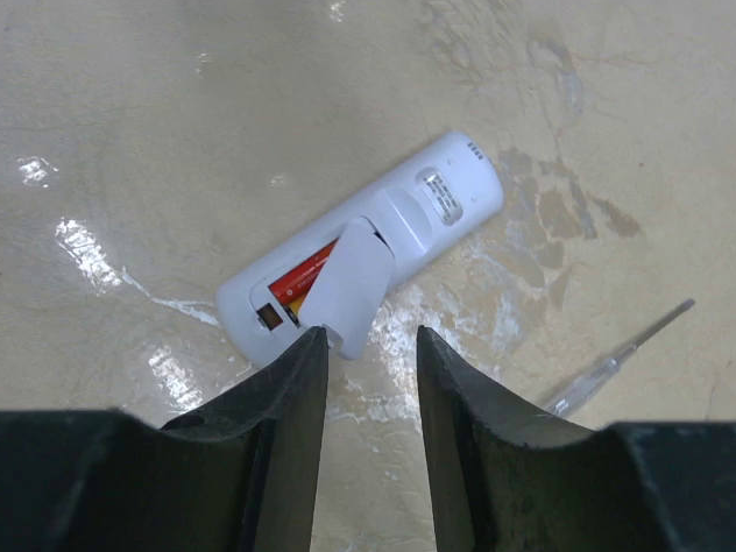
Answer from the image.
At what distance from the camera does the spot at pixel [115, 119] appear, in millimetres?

197

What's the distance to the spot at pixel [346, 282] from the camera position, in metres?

0.160

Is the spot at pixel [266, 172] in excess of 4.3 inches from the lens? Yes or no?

yes

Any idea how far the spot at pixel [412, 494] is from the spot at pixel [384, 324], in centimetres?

8.3

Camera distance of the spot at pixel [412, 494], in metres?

0.217

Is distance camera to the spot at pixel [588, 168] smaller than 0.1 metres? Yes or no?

no

